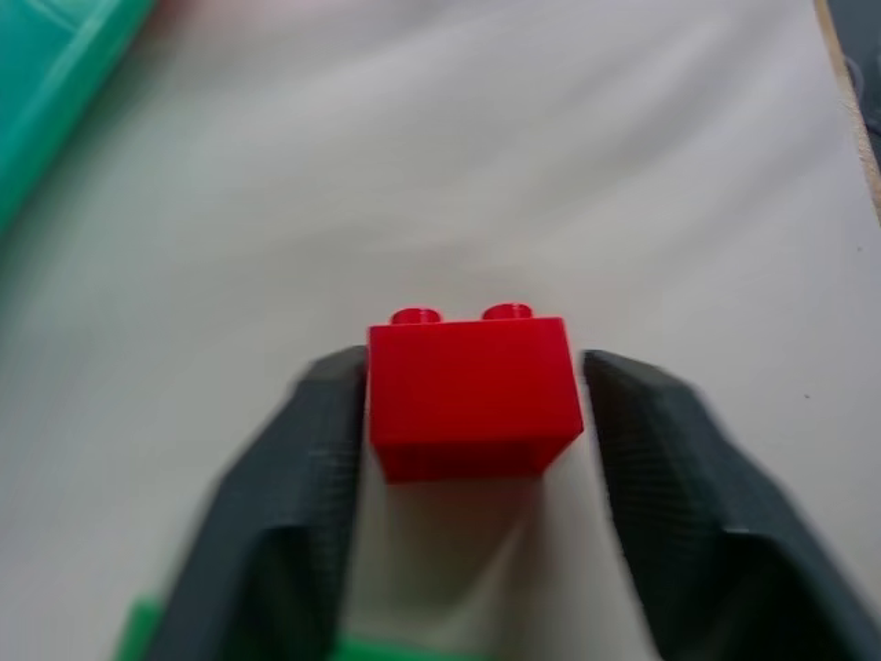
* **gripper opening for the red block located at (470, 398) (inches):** 1.4
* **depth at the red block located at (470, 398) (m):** 0.089
